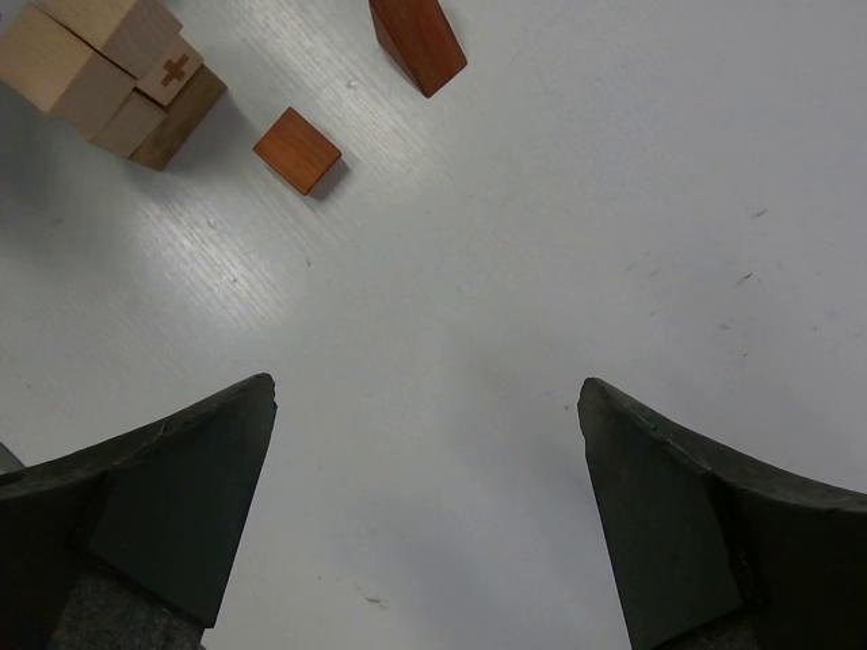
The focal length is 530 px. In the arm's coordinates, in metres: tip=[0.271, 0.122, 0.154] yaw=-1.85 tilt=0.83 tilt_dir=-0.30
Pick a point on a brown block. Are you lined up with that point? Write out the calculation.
Brown block: at (413, 30)
Where the gripper would land if lowered vertically: (433, 343)
Offset right in the picture ≈ -0.009 m
Offset up in the picture ≈ 0.157 m
Picture right, in the arm's axes = (cos(yaw), sin(yaw)) = (cos(-1.85), sin(-1.85)) = (-0.276, -0.961)
Picture up, in the arm's axes = (-sin(yaw), cos(yaw)) = (0.961, -0.276)
Move = offset right × picture right + offset up × picture up = -0.009 × (-0.276, -0.961) + 0.157 × (0.961, -0.276) = (0.153, -0.035) m
New position = tip + move = (0.271, 0.122) + (0.153, -0.035) = (0.424, 0.087) m
Length of the move = √(0.153² + (-0.035)²) = 0.157 m
Lined up (within 0.02 m)? 0.157 ≥ 0.02, so no
